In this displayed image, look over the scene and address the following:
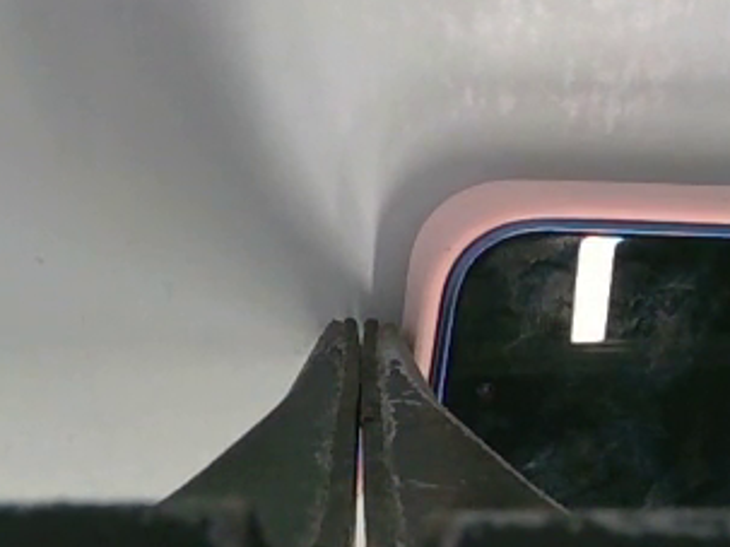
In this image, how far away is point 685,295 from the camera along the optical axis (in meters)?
0.14

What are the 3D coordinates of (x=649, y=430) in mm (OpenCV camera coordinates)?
(44, 24, 147)

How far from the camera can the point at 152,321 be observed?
14.9cm

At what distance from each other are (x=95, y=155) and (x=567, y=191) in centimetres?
6.8

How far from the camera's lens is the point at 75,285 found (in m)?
0.14

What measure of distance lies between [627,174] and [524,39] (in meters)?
0.03

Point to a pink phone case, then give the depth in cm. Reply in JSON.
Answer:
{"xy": [680, 203], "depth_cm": 13.5}

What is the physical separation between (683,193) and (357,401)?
0.06m

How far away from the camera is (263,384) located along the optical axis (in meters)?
0.16

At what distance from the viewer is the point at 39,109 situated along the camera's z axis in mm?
132

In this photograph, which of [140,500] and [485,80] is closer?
[485,80]

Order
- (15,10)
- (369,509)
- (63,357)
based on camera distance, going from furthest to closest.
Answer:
(63,357), (15,10), (369,509)

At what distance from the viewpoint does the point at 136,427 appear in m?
0.16

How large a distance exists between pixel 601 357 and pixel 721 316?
0.02m

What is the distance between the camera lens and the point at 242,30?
0.13 metres

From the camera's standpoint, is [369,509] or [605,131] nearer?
[369,509]

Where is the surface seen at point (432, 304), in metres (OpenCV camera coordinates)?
(0.009, 0.004, 0.133)

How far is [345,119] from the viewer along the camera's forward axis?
137 millimetres
